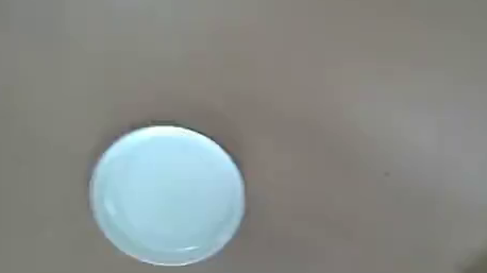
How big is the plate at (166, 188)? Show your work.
Actual span: about 19.0 cm
Edges: (90, 195), (244, 195)
Span in the image = 244 - 90 = 154 px
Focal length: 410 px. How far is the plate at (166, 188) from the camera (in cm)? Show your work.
Depth = focal length * actual span / span in the image = 410 * 19.0 / 154 = 50.6 cm
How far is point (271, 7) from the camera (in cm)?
48.1
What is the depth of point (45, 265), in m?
0.547
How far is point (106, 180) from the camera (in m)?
0.507
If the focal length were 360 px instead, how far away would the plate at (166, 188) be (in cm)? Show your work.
Depth = focal length * actual span / span in the image = 360 * 19.0 / 154 = 44.4 cm
